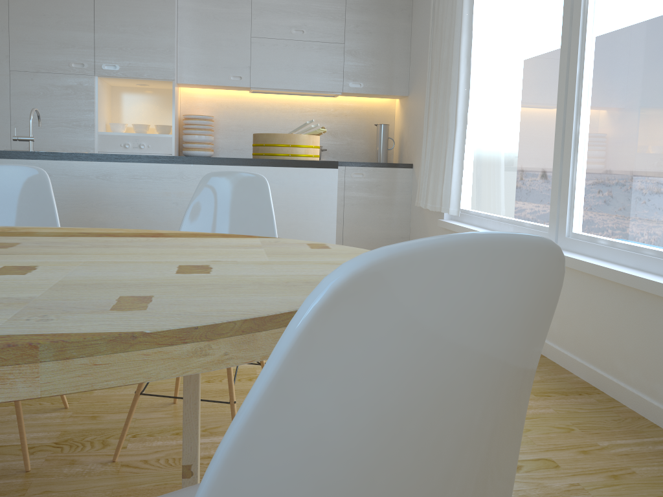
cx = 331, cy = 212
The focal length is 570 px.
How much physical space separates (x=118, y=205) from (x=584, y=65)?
2.37 metres

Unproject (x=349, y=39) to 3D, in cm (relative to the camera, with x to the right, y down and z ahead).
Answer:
(15, -150, 496)

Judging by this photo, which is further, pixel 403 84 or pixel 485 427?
pixel 403 84

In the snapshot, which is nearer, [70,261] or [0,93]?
[70,261]

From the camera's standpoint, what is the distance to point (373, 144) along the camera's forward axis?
5490 mm

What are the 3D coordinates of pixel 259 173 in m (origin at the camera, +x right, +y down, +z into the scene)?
(-0.37, -0.20, 2.94)

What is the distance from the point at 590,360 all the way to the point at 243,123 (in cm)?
364

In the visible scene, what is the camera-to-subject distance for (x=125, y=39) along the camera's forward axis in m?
4.44

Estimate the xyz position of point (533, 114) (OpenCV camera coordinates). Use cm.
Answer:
(114, -55, 323)

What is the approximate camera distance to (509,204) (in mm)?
3488

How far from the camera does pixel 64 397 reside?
83.3 inches

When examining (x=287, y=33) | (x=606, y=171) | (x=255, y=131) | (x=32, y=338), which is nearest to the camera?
(x=32, y=338)

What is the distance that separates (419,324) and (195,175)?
8.59 ft

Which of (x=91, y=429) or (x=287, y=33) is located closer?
(x=91, y=429)

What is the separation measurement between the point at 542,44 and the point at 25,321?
10.0 feet

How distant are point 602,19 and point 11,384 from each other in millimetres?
2795

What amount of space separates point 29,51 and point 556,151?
381cm

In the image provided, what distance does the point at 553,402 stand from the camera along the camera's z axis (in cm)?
233

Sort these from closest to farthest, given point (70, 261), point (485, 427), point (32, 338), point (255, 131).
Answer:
point (485, 427), point (32, 338), point (70, 261), point (255, 131)

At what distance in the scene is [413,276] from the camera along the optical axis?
371 millimetres

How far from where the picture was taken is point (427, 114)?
446cm

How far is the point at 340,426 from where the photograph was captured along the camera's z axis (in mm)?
379

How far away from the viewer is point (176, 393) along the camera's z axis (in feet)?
7.18
